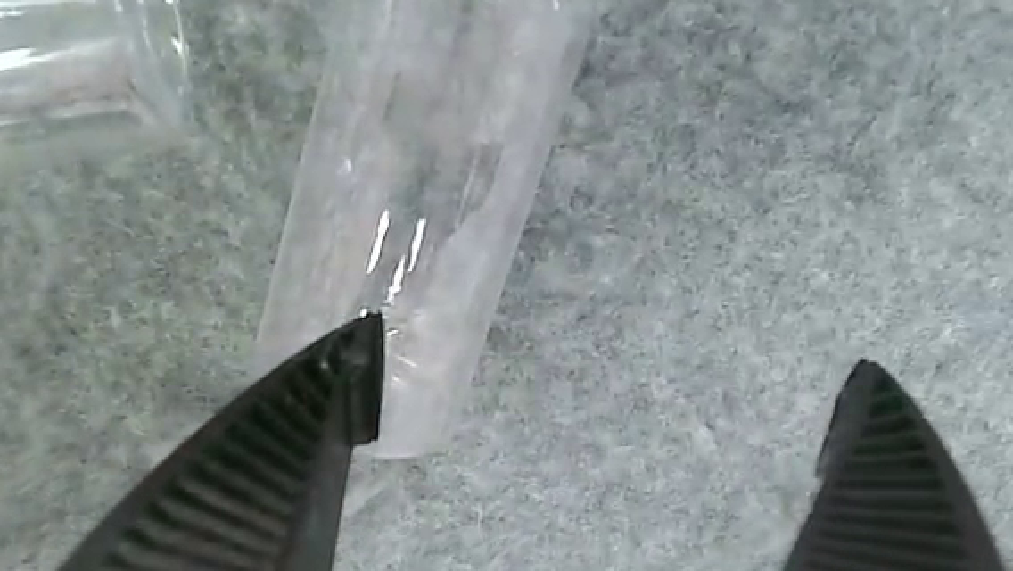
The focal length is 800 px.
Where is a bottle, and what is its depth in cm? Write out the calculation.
Location: (462, 18)
Endpoints: (323, 78), (546, 154)
Apparent span = sqrt((546 - 323)^2 + (154 - 78)^2) = 236 px
Actual span: about 4.9 cm
Distance from the camera = focal length * actual span / apparent span = 800 * 4.9 / 236 = 16.6 cm
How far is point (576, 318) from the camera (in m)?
0.19
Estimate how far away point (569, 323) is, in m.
0.19
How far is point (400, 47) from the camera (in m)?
0.16
